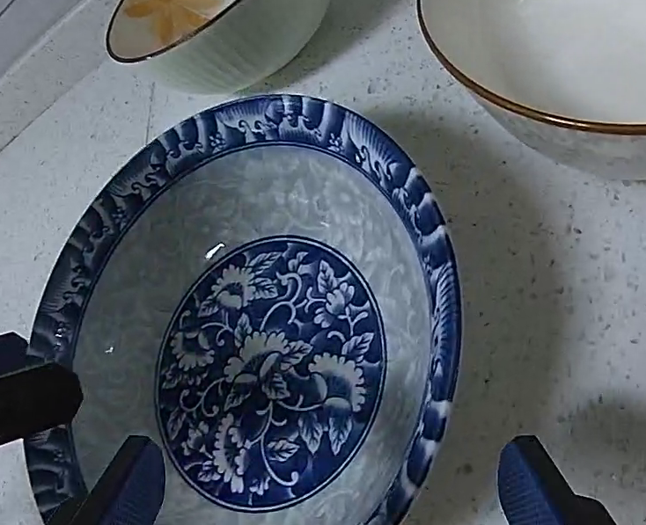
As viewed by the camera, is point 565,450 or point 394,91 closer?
point 565,450

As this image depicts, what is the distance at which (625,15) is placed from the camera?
18.4 centimetres

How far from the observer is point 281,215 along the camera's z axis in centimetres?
21.1

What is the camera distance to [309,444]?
0.178 metres

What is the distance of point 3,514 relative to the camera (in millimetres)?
249

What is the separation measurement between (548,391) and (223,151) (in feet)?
0.484

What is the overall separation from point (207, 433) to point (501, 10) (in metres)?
0.206

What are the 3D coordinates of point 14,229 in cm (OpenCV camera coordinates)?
(-23.1, -2.9, 36.0)

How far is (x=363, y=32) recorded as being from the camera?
254mm

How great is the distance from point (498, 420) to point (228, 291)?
0.382 feet

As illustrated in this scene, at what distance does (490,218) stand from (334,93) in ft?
0.331

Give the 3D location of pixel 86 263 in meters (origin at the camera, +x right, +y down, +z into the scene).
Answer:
(-0.103, -0.001, 0.221)

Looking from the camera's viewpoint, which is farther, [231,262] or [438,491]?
[231,262]

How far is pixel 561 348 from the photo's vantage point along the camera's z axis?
158 mm

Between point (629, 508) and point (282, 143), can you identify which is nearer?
point (629, 508)

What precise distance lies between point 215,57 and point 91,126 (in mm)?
171

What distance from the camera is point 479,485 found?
0.153m

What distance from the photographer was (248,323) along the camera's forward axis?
20.8 cm

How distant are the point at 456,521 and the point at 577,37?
0.621ft

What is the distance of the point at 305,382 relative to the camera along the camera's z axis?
0.187 meters

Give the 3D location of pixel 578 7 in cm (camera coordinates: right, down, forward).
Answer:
(10.8, -11.0, 19.4)
